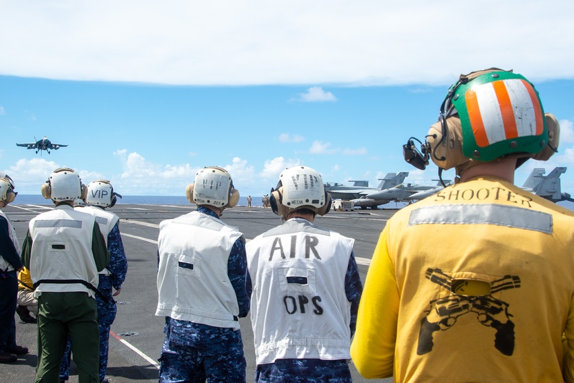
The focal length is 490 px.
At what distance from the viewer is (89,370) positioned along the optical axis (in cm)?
428

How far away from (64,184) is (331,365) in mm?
3338

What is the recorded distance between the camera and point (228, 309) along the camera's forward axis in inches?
141

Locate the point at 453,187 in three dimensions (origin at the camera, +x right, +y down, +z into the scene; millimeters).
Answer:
(637, -14, 1857)

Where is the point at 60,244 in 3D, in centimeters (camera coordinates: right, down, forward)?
(-205, 48, 448)

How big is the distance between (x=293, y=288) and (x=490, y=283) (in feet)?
4.97

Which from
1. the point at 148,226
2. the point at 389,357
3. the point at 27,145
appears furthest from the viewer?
the point at 27,145

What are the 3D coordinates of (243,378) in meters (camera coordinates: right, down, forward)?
(-0.32, 1.38, 3.61)

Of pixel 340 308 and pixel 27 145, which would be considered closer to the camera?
pixel 340 308

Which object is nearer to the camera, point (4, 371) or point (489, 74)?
point (489, 74)

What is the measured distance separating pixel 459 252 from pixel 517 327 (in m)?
0.32

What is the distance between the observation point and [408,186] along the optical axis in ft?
187

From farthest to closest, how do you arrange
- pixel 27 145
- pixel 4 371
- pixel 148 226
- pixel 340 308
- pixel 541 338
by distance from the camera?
pixel 27 145
pixel 148 226
pixel 4 371
pixel 340 308
pixel 541 338

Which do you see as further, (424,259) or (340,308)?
(340,308)

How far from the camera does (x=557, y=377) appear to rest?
1658mm

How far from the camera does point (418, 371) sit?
175 centimetres

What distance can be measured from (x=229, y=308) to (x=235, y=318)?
106mm

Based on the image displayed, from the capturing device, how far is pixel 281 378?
9.54ft

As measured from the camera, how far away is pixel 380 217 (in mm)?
40498

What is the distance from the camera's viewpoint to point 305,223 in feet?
10.4

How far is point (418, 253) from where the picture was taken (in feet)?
5.71

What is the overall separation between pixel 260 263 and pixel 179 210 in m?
45.8

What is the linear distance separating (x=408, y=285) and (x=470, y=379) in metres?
0.38
